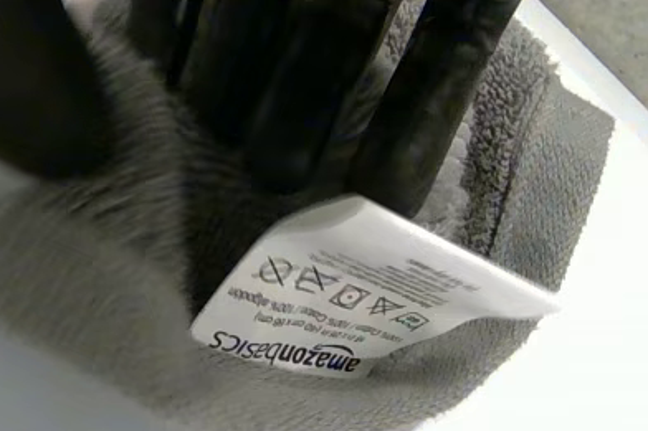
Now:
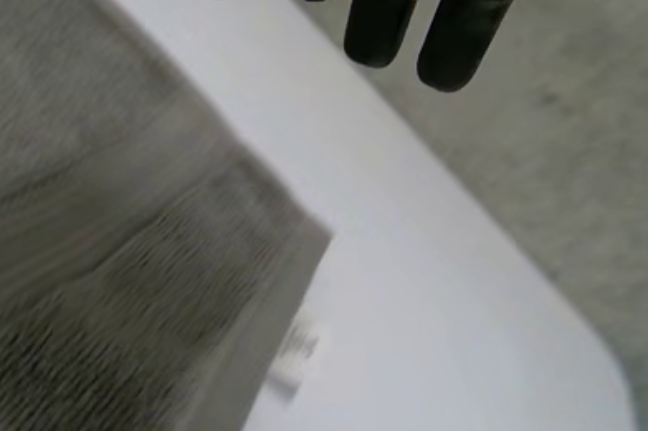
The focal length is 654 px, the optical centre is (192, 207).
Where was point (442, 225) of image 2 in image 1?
out of view
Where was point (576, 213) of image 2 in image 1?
out of view
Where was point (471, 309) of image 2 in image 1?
out of view
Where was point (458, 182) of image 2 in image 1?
out of view
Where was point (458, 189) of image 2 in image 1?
out of view
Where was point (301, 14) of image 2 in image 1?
[601, 65]
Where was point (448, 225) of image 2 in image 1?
out of view
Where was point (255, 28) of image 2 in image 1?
[569, 76]
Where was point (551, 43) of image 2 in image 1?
out of view
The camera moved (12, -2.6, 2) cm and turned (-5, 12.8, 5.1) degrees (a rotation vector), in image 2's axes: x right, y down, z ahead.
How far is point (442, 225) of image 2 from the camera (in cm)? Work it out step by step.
Match in image 1: out of view, so can't triangulate
Depth ≈ 53.2 cm
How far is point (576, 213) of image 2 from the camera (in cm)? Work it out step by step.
Match in image 1: out of view, so can't triangulate
Depth ≈ 59.3 cm
